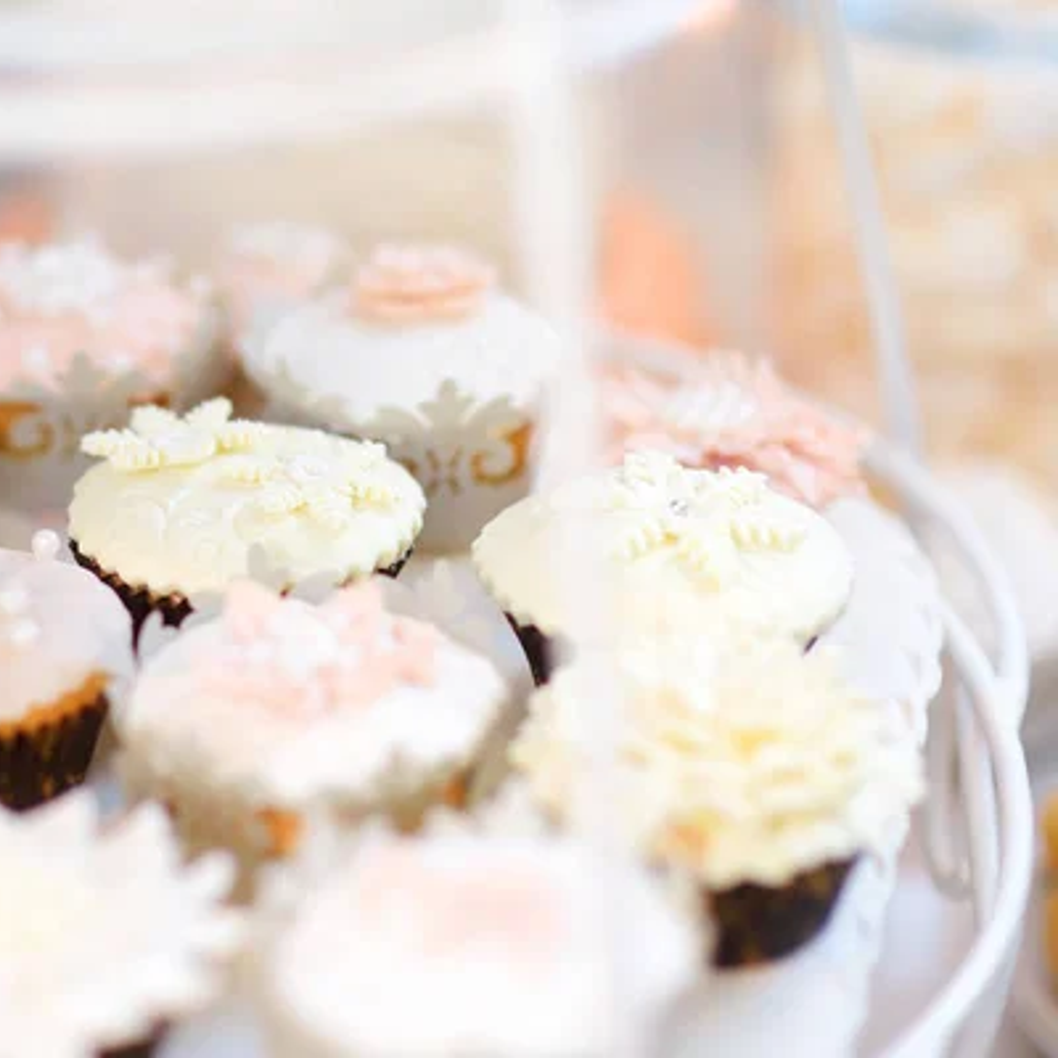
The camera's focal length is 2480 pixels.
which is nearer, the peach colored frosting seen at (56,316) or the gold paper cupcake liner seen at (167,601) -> That would be the gold paper cupcake liner.
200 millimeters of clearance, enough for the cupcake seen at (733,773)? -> yep
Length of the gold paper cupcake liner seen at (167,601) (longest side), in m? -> 0.065 meters or so.
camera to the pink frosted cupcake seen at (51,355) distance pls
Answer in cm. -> Looks like 56.9 centimeters.
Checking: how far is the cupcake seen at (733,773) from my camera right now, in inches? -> 16.1 inches.
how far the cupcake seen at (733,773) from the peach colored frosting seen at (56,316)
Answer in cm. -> About 22.9 centimeters apart.
